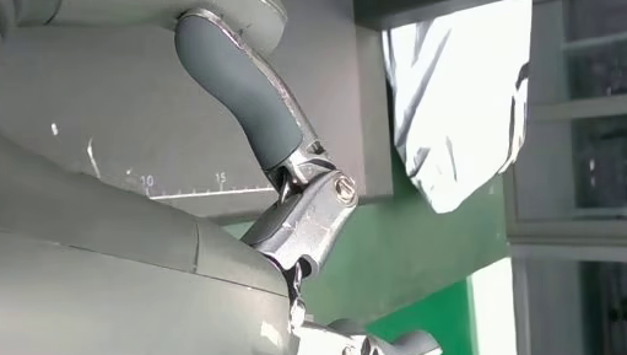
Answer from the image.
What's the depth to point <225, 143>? 11.6 in
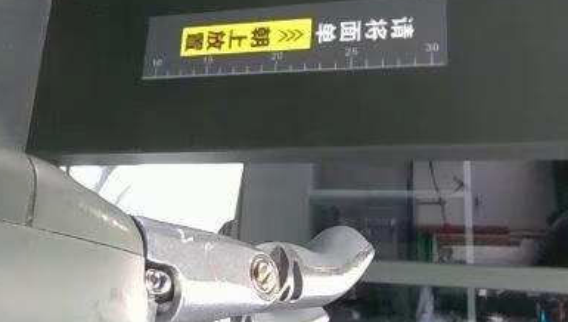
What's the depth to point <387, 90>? 13.6 in
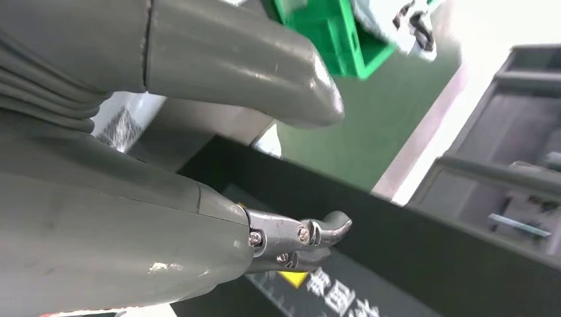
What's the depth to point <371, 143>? 22.2 in
